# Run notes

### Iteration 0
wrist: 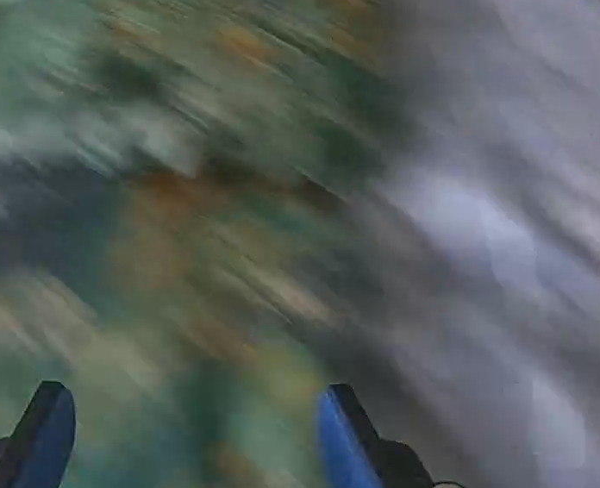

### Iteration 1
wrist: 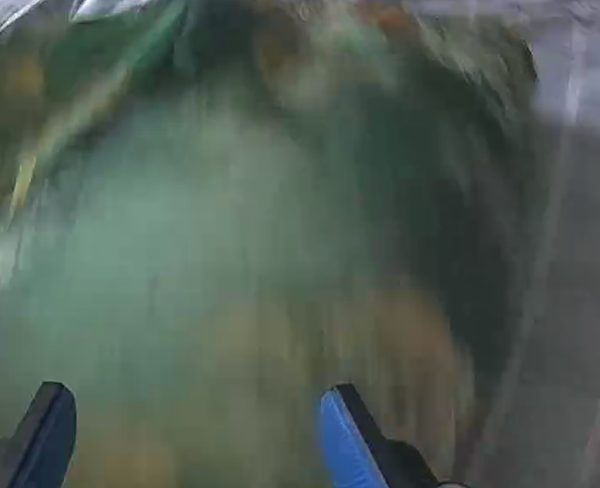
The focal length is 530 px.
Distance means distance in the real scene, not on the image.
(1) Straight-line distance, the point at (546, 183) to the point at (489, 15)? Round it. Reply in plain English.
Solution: Estimated: 18 cm.
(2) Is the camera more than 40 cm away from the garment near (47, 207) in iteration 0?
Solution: no
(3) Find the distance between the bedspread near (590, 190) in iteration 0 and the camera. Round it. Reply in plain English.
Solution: That's 21 cm.
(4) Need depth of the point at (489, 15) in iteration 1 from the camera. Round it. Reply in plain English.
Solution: About 37 cm from the camera.
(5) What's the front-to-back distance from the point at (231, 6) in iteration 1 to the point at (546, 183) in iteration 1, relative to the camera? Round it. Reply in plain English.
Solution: Something like 4 cm.
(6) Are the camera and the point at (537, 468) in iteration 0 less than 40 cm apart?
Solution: yes
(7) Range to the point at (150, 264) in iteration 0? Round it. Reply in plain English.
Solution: Around 18 cm.
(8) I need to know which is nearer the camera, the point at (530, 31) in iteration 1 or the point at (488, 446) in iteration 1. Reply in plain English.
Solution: The point at (488, 446) in iteration 1 is the nearer one.
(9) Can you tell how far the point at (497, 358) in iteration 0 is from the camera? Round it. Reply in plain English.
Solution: Its depth is about 18 cm.
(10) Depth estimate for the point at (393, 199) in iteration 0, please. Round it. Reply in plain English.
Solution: Close to 22 cm.
